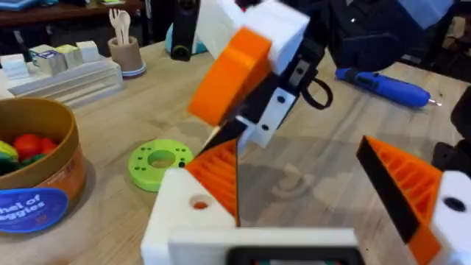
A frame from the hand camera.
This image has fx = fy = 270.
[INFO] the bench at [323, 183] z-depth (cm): 38.8
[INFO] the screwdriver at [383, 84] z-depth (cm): 59.9
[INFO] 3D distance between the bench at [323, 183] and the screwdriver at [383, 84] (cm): 34.6
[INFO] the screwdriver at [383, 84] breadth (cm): 4.4
